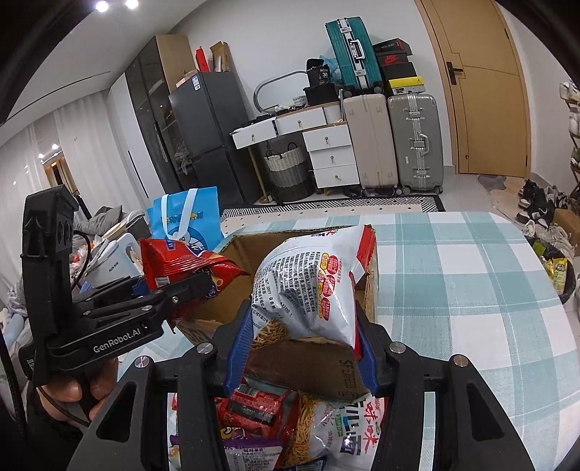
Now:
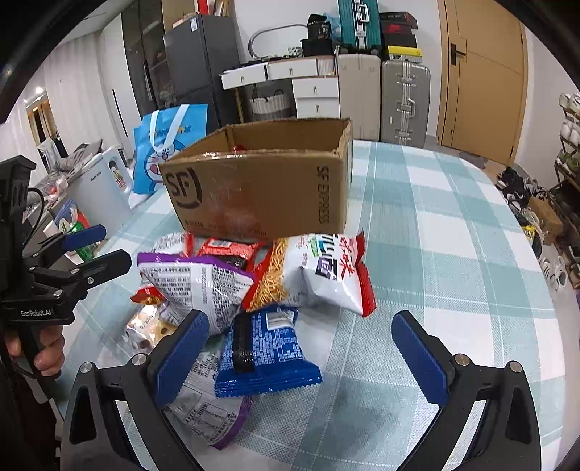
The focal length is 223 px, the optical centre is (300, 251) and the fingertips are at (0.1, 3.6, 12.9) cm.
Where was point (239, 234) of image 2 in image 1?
[264, 381]
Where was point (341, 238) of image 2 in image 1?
[366, 406]
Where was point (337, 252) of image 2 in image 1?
[362, 426]
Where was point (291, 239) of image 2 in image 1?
[316, 410]
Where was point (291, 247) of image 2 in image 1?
[316, 422]
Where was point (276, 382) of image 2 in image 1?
out of view
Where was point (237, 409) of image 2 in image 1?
out of view
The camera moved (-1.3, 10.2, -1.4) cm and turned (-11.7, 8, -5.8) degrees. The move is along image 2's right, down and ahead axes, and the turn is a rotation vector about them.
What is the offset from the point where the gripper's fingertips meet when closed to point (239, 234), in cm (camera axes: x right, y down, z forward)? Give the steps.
In image 1: (264, 381)
Lens distortion: too large to triangulate
Depth ≈ 22.9 cm
Right of the camera ≈ -6.5 cm
Down from the camera ≈ -1.7 cm
From the fingertips = (right, down, depth) - fingertips = (-6.5, -1.7, 22.9) - (0.1, 3.6, 12.9) = (-6.6, -5.3, 10.0) cm
Between the fingers? no
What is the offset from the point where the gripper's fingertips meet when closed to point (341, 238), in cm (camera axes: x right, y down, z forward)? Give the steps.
In image 1: (366, 406)
Lens distortion: too large to triangulate
Depth ≈ 17.4 cm
Right of the camera = (x - centre x) * depth / focal length = (341 - 300) * 17.4 / 223 = 3.2 cm
Down from the camera = (y - centre y) * depth / focal length = (238 - 251) * 17.4 / 223 = -1.0 cm
From the fingertips = (right, down, depth) - fingertips = (3.2, -1.0, 17.4) - (0.1, 3.6, 12.9) = (3.1, -4.6, 4.5) cm
Between the fingers? no
